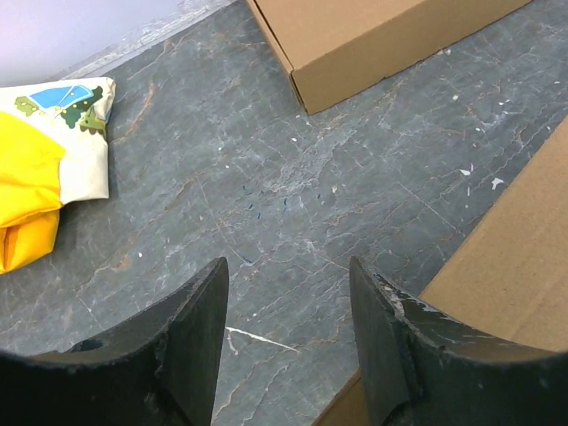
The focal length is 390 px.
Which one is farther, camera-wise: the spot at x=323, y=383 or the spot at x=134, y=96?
the spot at x=134, y=96
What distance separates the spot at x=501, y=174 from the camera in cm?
about 31.2 centimeters
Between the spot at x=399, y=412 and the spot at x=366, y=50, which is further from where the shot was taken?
the spot at x=366, y=50
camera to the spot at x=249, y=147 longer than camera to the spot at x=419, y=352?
yes
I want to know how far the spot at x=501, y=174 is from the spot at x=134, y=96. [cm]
about 40.5 centimeters
